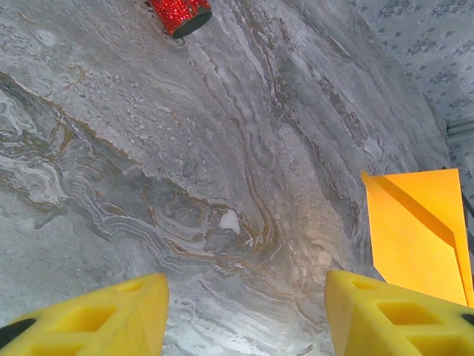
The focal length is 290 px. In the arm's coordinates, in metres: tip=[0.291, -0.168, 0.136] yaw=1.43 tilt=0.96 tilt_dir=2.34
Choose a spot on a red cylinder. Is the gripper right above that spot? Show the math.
Red cylinder: at (180, 13)
Spot straight below the gripper: (118, 270)
Gap right in the image ≈ 0.014 m
Gap up in the image ≈ 0.180 m
Image right, in the arm's axes = (cos(yaw), sin(yaw)) = (cos(1.43), sin(1.43)) = (0.140, 0.990)
Image up, in the arm's axes = (-sin(yaw), cos(yaw)) = (-0.990, 0.140)
Move = gap right × image right + gap up × image up = 0.014 × (0.140, 0.990) + 0.180 × (-0.990, 0.140) = (-0.176, 0.039) m
New position = tip + move = (0.291, -0.168) + (-0.176, 0.039) = (0.115, -0.129) m
Length of the move = √((-0.176)² + 0.039²) = 0.180 m
Lined up (within 0.02 m)? 0.180 ≥ 0.02, so no
